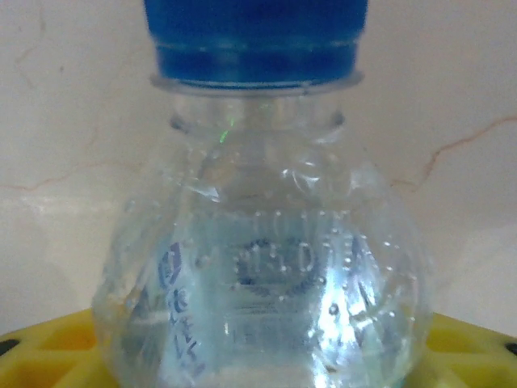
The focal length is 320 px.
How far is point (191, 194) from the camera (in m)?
0.09
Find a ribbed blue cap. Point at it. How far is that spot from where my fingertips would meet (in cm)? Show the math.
Where the fingertips would meet: pixel (261, 307), depth ≈ 9.4 cm
Ribbed blue cap: pixel (214, 44), depth ≈ 7.3 cm
Forward = object depth - fingertip depth = 7.3 - 9.4 = -2.1 cm
Right of the fingertips ≈ -1.1 cm
Down from the fingertips ≈ -6.8 cm
Total distance = √(forward² + right² + down²) = √((-2.1)² + (-1.1)² + (-6.8)²) = 7.2 cm
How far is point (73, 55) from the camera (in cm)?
7.2
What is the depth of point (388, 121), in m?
0.09
